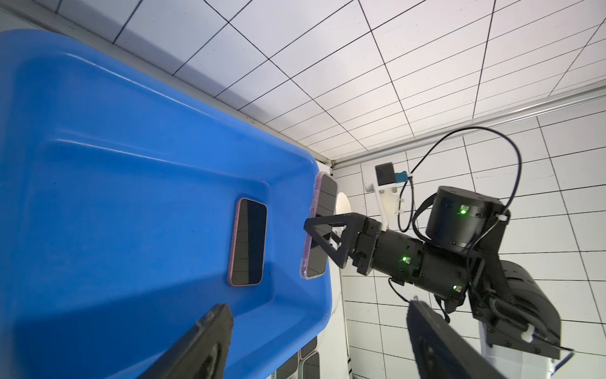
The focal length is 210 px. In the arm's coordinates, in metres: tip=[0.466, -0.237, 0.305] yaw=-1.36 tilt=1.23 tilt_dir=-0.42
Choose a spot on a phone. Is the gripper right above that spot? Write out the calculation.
Phone: pixel (247, 255)
Spot straight below the gripper: (89, 295)
Gap right in the image ≈ 0.196 m
Gap up in the image ≈ 0.056 m
Image right, in the arm's axes = (cos(yaw), sin(yaw)) = (cos(-1.36), sin(-1.36)) = (0.209, -0.978)
Image up, in the arm's axes = (-sin(yaw), cos(yaw)) = (0.978, 0.209)
Move = gap right × image right + gap up × image up = 0.196 × (0.209, -0.978) + 0.056 × (0.978, 0.209) = (0.096, -0.180) m
New position = tip + move = (0.466, -0.237) + (0.096, -0.180) = (0.562, -0.417) m
Length of the move = √(0.096² + (-0.180)²) = 0.204 m
Lined up (within 0.02 m)? 0.204 ≥ 0.02, so no
